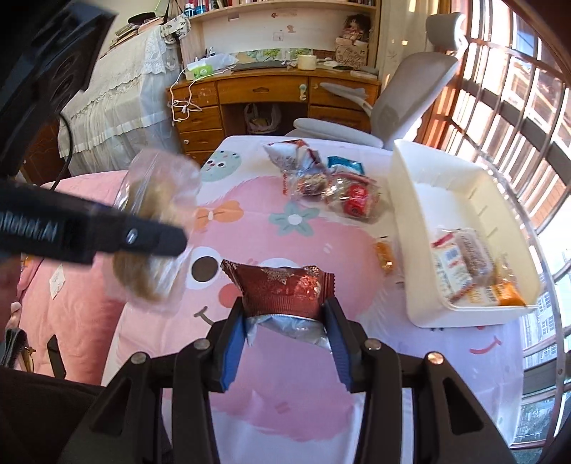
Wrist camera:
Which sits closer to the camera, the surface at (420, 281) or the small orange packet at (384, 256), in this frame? surface at (420, 281)
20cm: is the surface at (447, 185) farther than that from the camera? yes
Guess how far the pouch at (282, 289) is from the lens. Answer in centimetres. 10.6
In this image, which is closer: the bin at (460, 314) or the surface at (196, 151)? bin at (460, 314)
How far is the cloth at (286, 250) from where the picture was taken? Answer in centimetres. 30.0
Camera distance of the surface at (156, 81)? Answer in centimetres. 87.3
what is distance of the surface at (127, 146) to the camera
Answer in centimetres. 114.3
